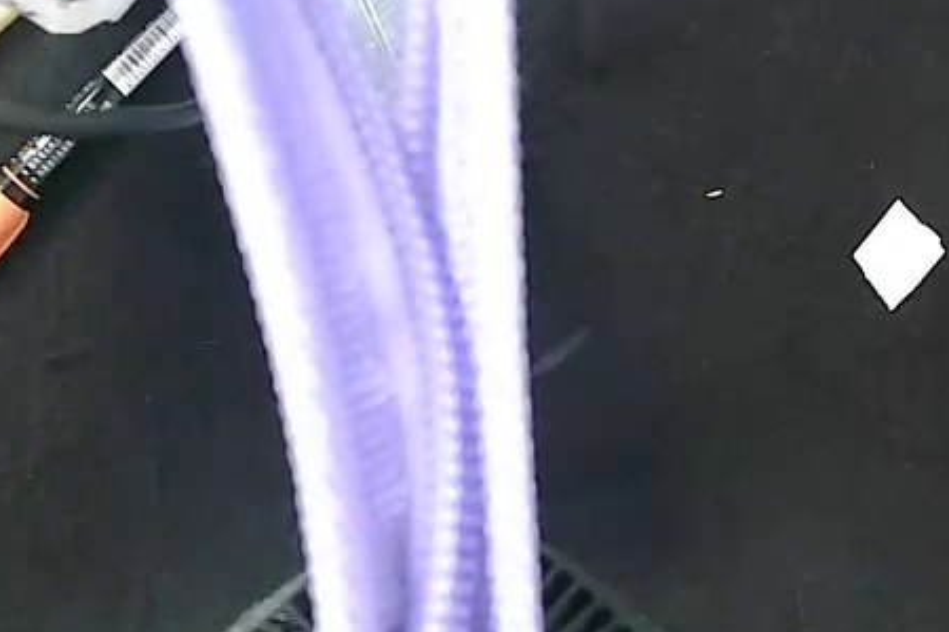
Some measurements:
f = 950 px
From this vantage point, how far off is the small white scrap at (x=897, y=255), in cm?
about 27.3 centimeters

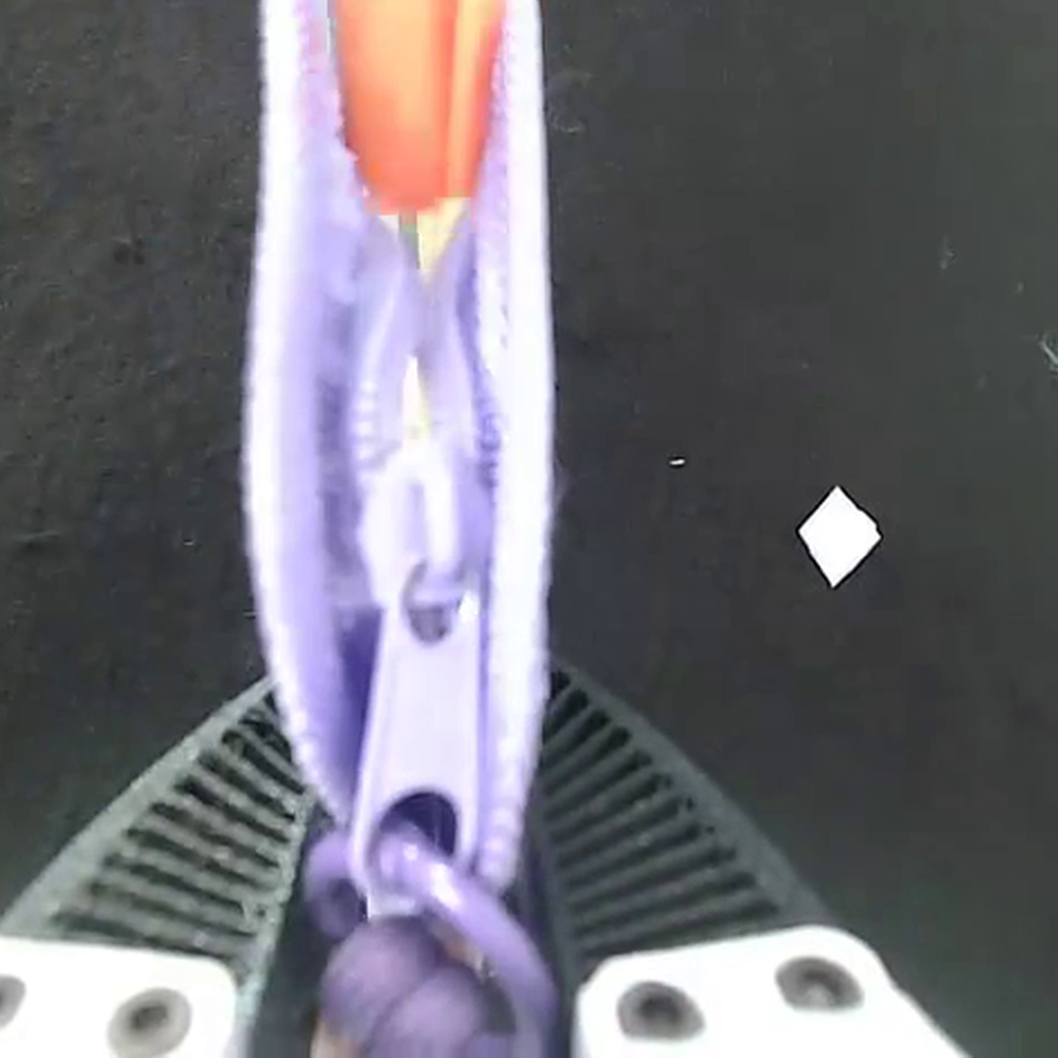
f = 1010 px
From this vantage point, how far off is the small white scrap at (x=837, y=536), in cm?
about 31.7 centimeters

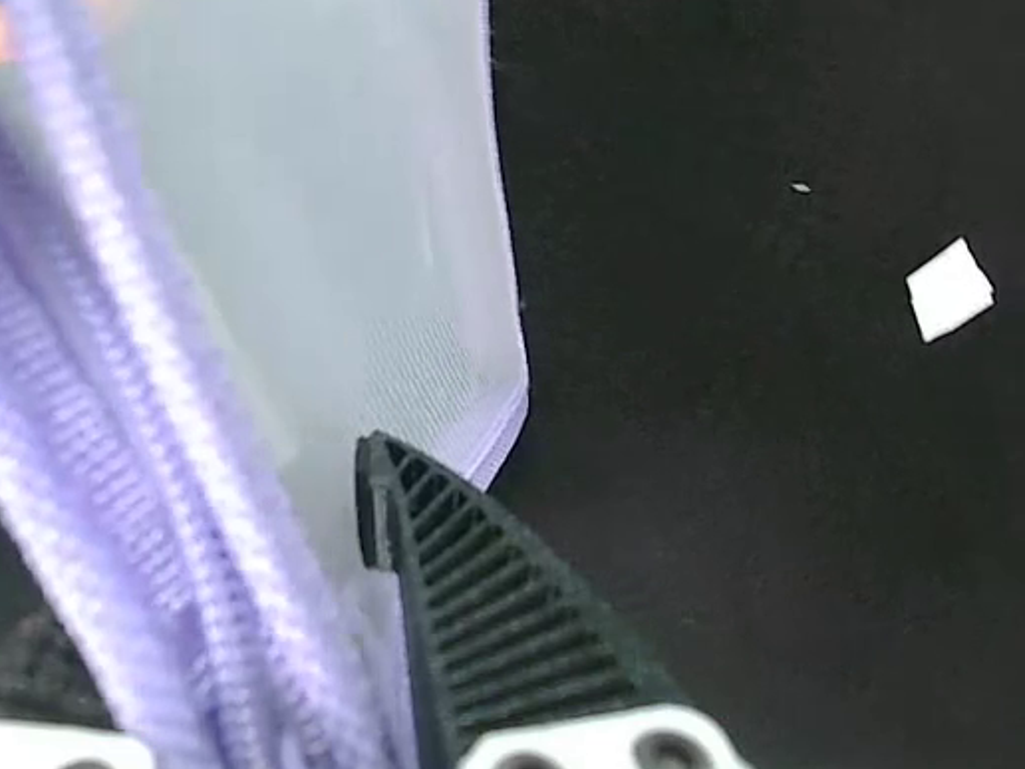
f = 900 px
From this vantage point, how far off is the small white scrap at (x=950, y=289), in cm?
about 26.6 centimeters

